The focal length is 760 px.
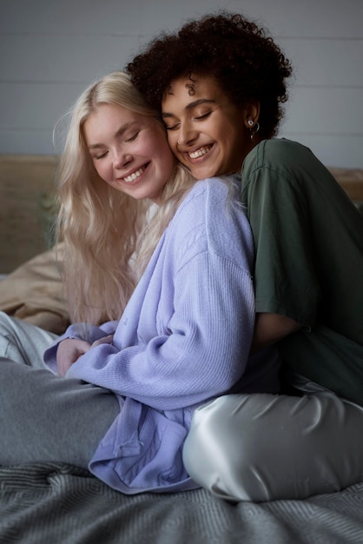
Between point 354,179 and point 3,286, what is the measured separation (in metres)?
1.91

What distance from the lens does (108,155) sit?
1.96 metres

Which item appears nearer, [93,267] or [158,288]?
[158,288]

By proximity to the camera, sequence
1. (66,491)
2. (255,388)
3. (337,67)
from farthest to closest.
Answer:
(337,67), (255,388), (66,491)

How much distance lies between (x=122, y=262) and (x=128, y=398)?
0.70m

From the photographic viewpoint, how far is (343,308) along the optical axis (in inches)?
63.8

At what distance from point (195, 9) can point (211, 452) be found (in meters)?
3.34

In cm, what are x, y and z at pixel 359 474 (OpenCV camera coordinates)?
(35, 40, 150)

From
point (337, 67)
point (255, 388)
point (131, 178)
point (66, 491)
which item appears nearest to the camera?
point (66, 491)

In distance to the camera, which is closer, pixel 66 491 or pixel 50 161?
pixel 66 491

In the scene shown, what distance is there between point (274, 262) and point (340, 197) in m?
0.23

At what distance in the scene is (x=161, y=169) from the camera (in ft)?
6.33

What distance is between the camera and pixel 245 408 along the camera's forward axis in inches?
57.6

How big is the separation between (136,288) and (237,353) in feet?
1.34

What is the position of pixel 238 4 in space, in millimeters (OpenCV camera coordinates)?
(311, -1459, 4137)

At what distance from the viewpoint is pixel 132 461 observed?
4.93 feet

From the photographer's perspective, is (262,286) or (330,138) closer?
(262,286)

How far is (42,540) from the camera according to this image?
114 centimetres

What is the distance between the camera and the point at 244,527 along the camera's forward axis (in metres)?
1.29

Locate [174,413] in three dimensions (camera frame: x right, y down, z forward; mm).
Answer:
(-14, 295, 1585)

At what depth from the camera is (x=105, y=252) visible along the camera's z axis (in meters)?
2.19

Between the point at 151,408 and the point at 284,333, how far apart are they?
33 cm

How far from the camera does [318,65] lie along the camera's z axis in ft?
13.8
